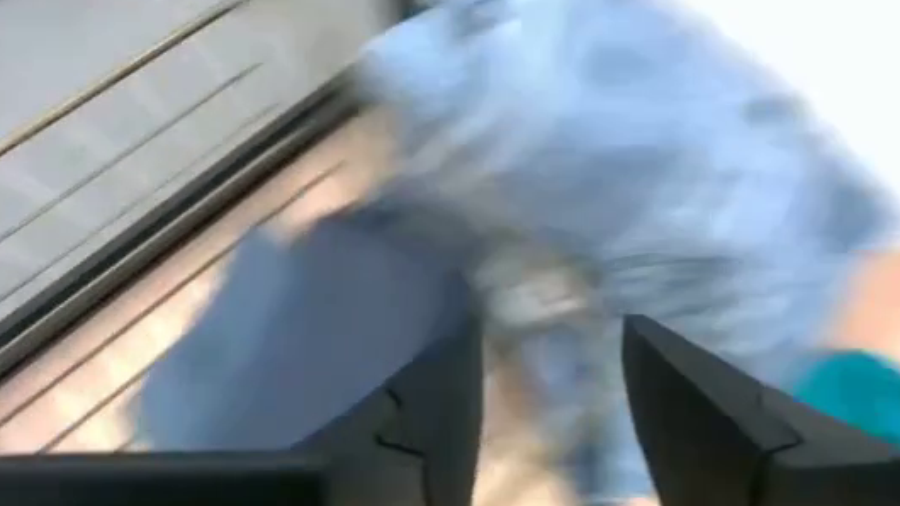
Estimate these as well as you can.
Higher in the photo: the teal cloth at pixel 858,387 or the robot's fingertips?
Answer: The robot's fingertips
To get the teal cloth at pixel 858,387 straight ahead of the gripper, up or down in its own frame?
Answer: Down
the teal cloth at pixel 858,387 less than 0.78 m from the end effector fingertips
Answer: Yes
